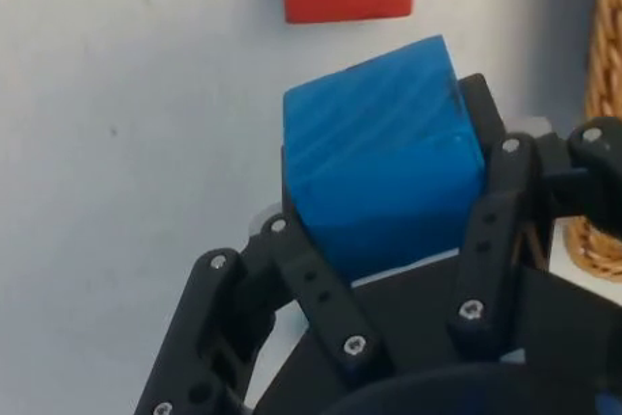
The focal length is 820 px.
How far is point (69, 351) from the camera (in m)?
0.50
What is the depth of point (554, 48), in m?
0.39
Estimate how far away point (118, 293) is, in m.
0.47
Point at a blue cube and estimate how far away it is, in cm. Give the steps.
Position in the image: (382, 153)
Opposite edges: (291, 197), (474, 131)
Apparent size = sqrt((474 - 291)**2 + (197 - 131)**2) = 195 px
Real size ~ 4.1 cm
Distance from the camera = focal length * real size / apparent size = 820 * 4.1 / 195 = 17.2 cm
